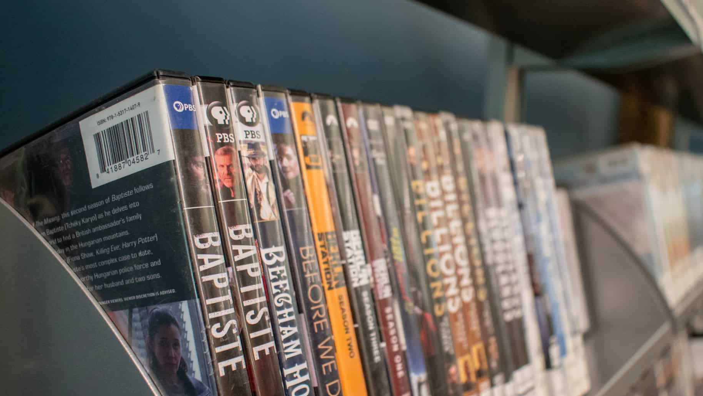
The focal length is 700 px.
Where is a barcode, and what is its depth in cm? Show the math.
Position in the image: (124, 141)
Edge pixels: (97, 157), (150, 126)
Size in pixels = √((150 - 97)² + (157 - 126)²) = 61 px
Real size ≈ 2.1 cm
Depth = focal length × real size / size in pixels = 700 × 2.1 / 61 = 24.1 cm
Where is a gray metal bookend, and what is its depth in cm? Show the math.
Position in the image: (619, 306)
Edge pixels: (585, 205), (636, 382)
Size in pixels = √((636 - 585)² + (382 - 205)²) = 184 px
Real size ≈ 16.2 cm
Depth = focal length × real size / size in pixels = 700 × 16.2 / 184 = 61.6 cm
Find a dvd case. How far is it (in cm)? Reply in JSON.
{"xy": [435, 287], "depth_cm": 34.6}
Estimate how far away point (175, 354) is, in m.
0.246
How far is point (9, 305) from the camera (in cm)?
26.5
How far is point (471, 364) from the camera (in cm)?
36.2
